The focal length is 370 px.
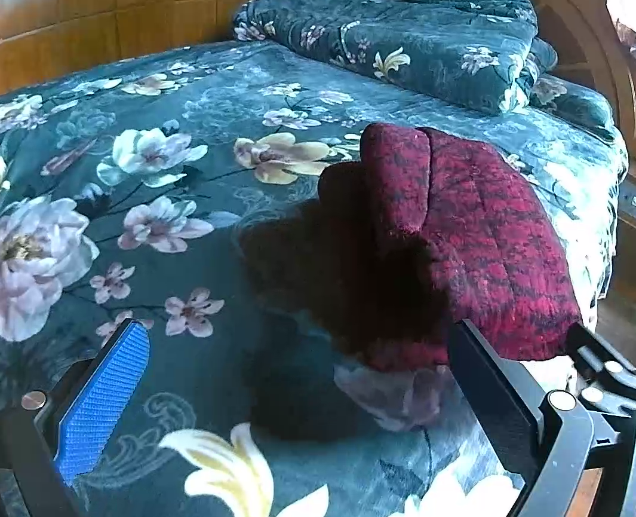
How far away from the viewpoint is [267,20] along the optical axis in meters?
1.14

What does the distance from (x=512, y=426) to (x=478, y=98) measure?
2.987ft

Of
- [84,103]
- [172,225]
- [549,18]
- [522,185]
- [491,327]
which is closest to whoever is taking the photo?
[491,327]

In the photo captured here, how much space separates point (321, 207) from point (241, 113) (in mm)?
378

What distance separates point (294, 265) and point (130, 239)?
18.8 cm

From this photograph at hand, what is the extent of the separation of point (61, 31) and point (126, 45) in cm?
43.2

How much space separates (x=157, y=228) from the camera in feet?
1.28

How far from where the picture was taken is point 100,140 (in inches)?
19.96

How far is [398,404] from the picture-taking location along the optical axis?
0.26 m

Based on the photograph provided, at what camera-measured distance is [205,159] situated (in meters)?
0.53

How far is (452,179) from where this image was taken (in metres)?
0.32

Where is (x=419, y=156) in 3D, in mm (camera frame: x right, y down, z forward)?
(97, -94, 328)

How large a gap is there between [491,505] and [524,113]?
97.3 cm

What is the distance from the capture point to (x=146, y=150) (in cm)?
53.4

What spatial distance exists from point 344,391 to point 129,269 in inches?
9.30

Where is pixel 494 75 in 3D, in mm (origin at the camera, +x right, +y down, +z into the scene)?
(444, -437, 748)

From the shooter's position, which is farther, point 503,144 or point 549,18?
point 549,18

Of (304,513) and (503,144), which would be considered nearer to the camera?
(304,513)

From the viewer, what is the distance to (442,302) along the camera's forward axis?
20.4cm

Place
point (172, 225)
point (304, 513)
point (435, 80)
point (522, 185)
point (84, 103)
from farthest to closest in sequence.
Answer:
1. point (435, 80)
2. point (84, 103)
3. point (172, 225)
4. point (522, 185)
5. point (304, 513)

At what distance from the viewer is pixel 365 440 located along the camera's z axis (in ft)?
0.76

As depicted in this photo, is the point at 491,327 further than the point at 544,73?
No

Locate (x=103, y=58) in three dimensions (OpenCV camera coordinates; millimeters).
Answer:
(-1224, -1119, 1606)
